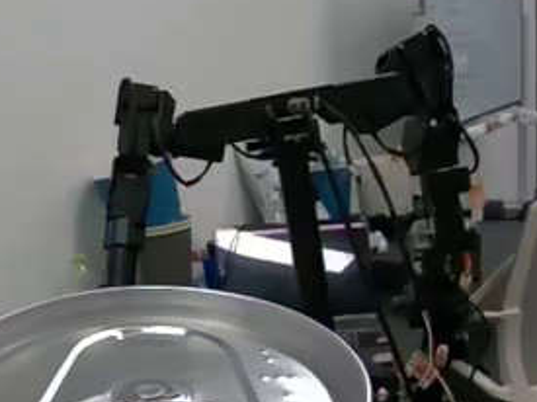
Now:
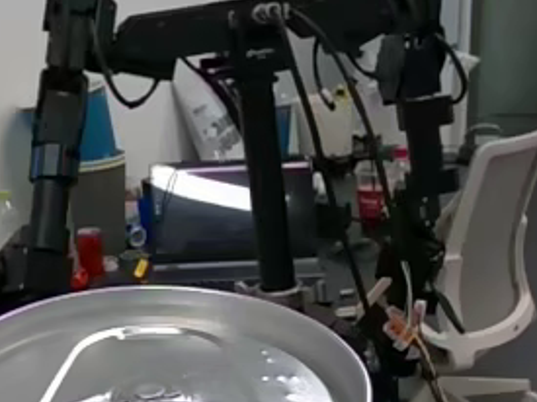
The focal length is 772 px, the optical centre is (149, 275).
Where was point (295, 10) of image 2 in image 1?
[324, 102]
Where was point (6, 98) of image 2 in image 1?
[81, 171]
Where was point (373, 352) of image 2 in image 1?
[405, 392]
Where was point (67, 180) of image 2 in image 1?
[135, 247]
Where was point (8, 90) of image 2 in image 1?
[83, 162]
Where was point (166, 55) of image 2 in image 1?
[216, 142]
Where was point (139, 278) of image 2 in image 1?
hidden
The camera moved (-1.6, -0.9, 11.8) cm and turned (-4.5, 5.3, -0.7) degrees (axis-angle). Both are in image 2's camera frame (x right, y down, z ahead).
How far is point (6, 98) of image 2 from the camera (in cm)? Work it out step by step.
Same point in image 1: (81, 171)
Lens distortion: small
With the camera's turn undone = (81, 171) rotated by (4.5, -5.3, 0.7) degrees = (8, 105)
Disparity in y = 105 − 98 = 7 px, too small to triangulate
Depth ≈ 176.1 cm
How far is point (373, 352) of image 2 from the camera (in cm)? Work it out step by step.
Same point in image 1: (405, 392)
Lens distortion: small
With the camera's turn undone = (405, 392) rotated by (4.5, -5.3, 0.7) degrees = (325, 331)
Disparity in x = 325 − 373 = -48 px
Pixels from centre = 325 − 149 = 176 px
Depth = (focal length × move right − pixels from centre × move ahead) ÷ disparity = (772 × (-1.6) − 176 × 11.8) ÷ (-48) = (-1235.2 − 2076.8) ÷ (-48) = -3312 ÷ (-48) = 69.0 cm
